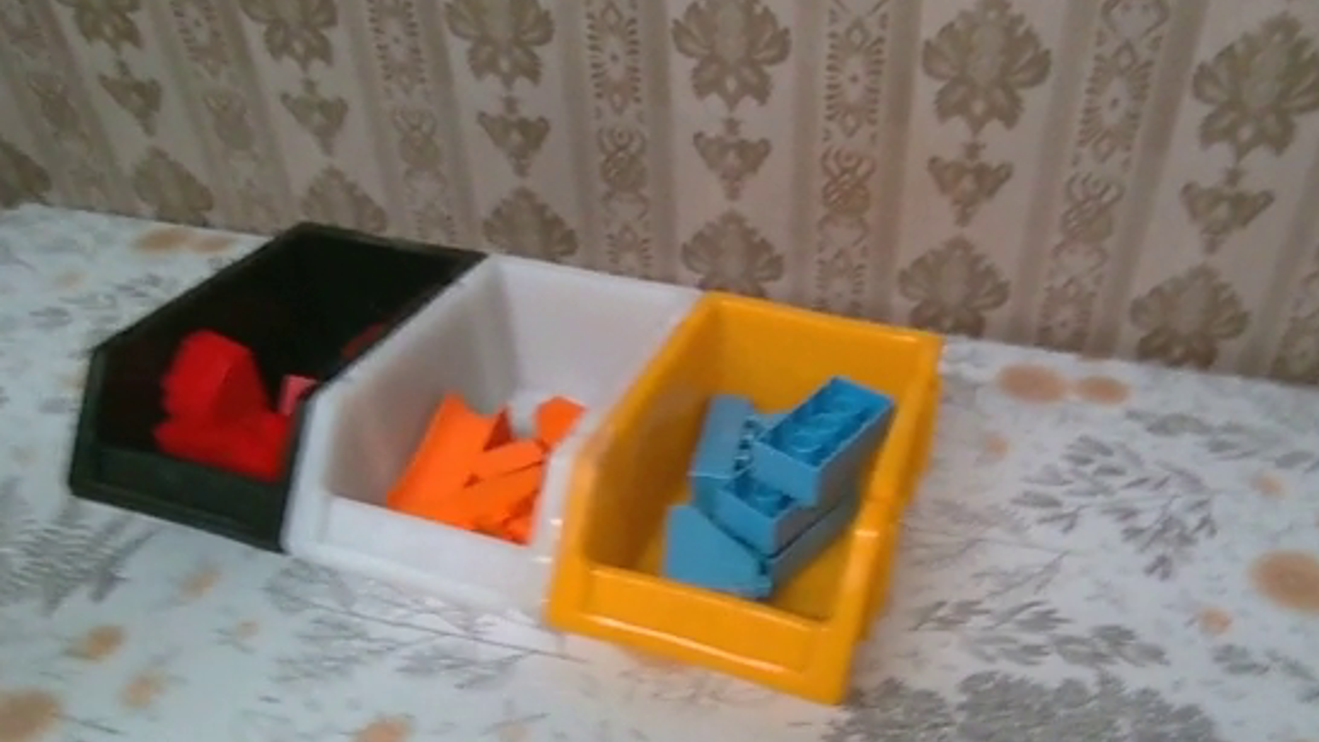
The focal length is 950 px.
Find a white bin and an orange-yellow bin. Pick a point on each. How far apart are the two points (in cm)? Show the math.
White bin: at (518, 332), depth ≈ 50.2 cm
Orange-yellow bin: at (769, 354), depth ≈ 45.9 cm
Gap across the image ≈ 13.5 cm
Depth gap = 50.2 - 45.9 = 4.3 cm
Total distance = sqrt(gap across the image^2 + depth gap^2) = sqrt(13.5^2 + 4.3^2) = 14.2 cm
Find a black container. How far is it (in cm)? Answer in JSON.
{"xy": [320, 283], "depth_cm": 52.3}
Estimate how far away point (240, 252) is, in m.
0.661
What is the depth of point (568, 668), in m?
0.382
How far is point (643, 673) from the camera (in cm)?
38.2
